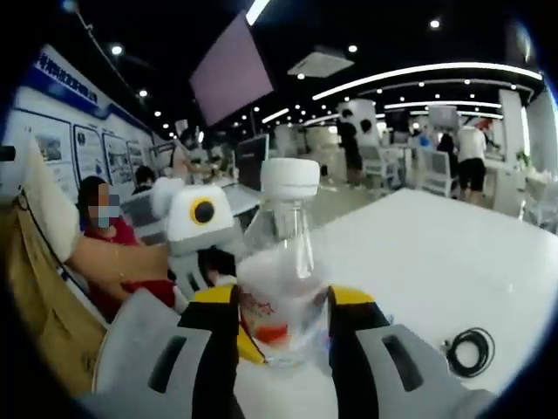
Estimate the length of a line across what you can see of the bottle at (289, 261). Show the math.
Actual size ≈ 4.6 cm
Opposite edges: (237, 265), (322, 259)
Size in pixels = √((322 − 237)² + (265 − 259)²) = 85 px
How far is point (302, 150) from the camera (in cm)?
512.8
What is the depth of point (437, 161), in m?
1.70
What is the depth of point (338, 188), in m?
3.98
